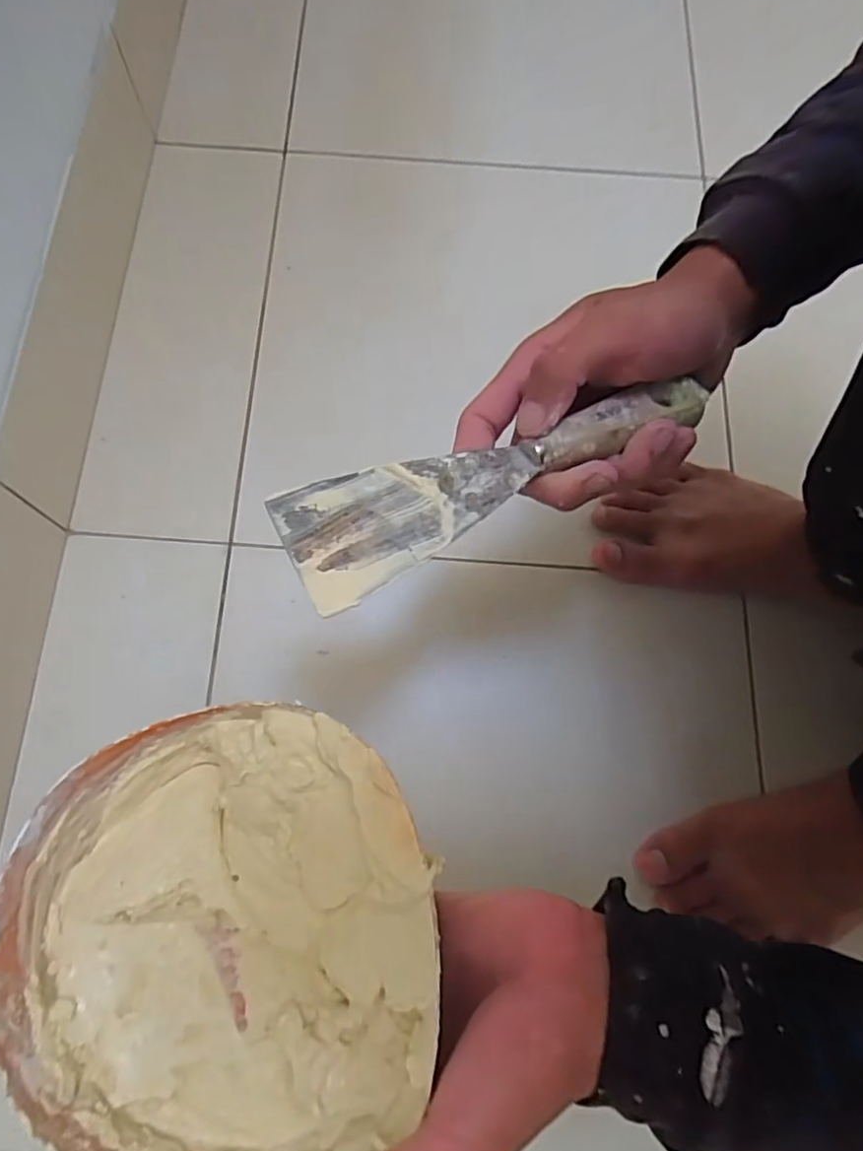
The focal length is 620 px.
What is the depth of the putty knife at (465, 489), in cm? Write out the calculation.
Edge pixels: (297, 576), (693, 379)
Actual size across the view ≈ 19.6 cm
Size in pixels = sqrt((693 - 297)^2 + (576 - 379)^2) = 442 px
Depth = focal length * actual size / size in pixels = 620 * 19.6 / 442 = 27.5 cm
